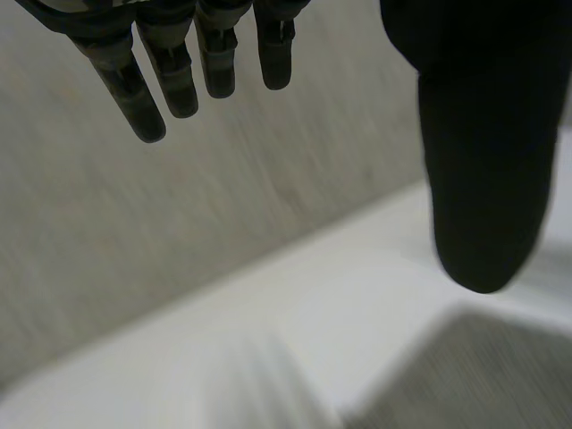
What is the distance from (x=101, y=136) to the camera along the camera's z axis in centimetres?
57.3

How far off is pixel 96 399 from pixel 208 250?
0.288 meters

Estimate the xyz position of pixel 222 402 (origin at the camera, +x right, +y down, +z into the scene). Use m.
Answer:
(-0.069, 0.198, 0.372)

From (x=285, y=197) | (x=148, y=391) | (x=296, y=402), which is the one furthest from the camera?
(x=285, y=197)

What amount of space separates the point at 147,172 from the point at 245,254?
0.233m

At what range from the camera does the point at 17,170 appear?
0.544 metres

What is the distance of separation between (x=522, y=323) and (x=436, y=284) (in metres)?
0.105

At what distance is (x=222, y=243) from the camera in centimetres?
66.7

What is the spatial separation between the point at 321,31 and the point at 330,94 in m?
0.115

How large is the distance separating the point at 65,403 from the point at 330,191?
1.830 ft

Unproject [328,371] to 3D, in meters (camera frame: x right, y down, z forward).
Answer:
(0.043, 0.158, 0.358)

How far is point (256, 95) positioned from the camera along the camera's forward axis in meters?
0.644

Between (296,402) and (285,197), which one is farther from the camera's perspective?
(285,197)

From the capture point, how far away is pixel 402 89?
0.737 m

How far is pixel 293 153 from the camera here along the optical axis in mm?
684

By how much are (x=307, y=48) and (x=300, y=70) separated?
0.138 feet

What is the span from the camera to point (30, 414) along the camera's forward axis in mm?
488

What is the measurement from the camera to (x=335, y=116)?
70.0 centimetres

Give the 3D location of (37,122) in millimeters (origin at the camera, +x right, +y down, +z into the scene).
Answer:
(-389, -148, 542)

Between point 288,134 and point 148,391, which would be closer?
point 148,391

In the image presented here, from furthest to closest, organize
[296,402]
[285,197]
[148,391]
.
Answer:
[285,197], [148,391], [296,402]

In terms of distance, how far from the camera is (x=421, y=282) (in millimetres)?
450

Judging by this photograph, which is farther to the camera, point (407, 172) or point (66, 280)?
point (407, 172)
